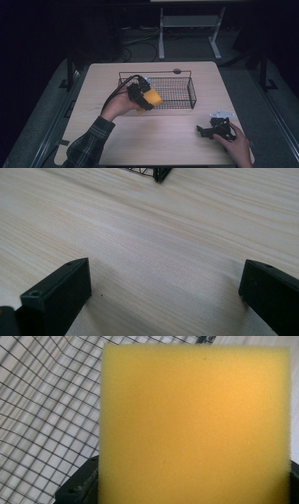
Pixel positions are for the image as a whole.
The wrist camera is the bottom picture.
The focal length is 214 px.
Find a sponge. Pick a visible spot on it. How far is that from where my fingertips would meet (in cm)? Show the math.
Where the fingertips would meet: pixel (186, 466), depth ≈ 11.4 cm
Sponge: pixel (195, 456), depth ≈ 7.2 cm
Ahead = object depth − fingertip depth = 7.2 − 11.4 = -4.2 cm
Right of the fingertips ≈ 0.0 cm
Down from the fingertips ≈ -0.6 cm
Total distance = √(ahead² + right² + down²) = √((-4.2)² + 0.0² + (-0.6)²) = 4.2 cm
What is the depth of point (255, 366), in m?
0.071
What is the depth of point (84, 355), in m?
0.243
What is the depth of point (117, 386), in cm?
7.1
